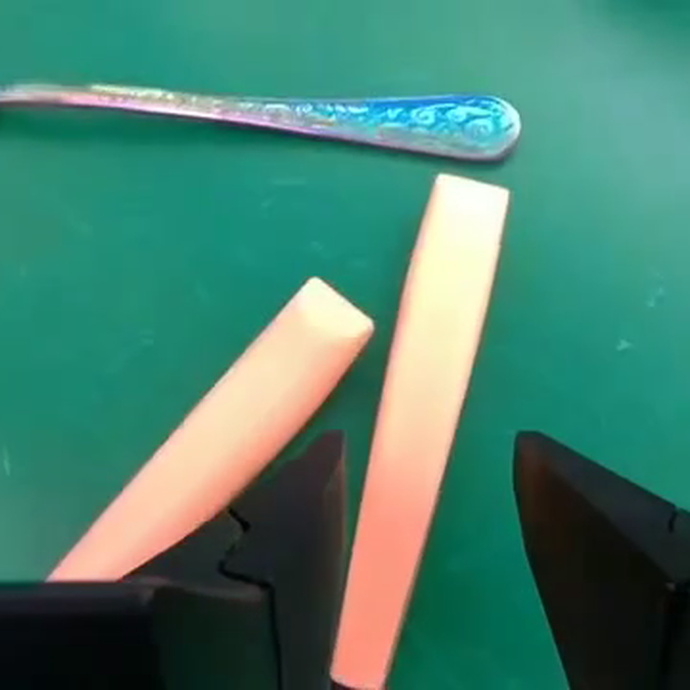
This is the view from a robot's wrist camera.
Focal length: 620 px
(1) Work out where to send the fingers, relative to themselves, to reach the iridescent blue fork at column 179, row 106. Measure in m. Use signs: + is right and down and forward.
Solution: (-0.060, -0.060, 0.073)
